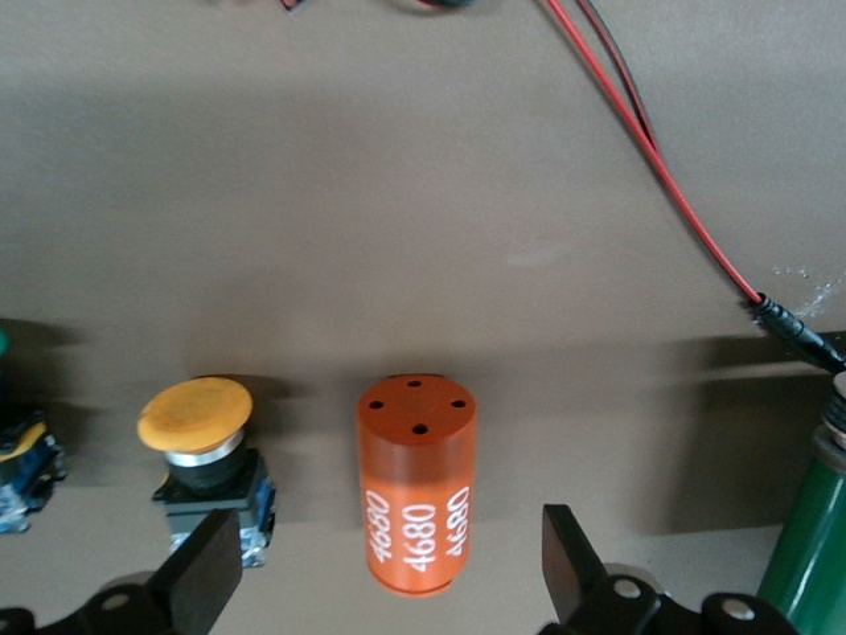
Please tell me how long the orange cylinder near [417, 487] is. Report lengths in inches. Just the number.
3.4

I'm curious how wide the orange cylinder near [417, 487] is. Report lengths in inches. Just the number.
1.6

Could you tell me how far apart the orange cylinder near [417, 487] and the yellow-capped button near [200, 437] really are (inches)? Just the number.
3.0

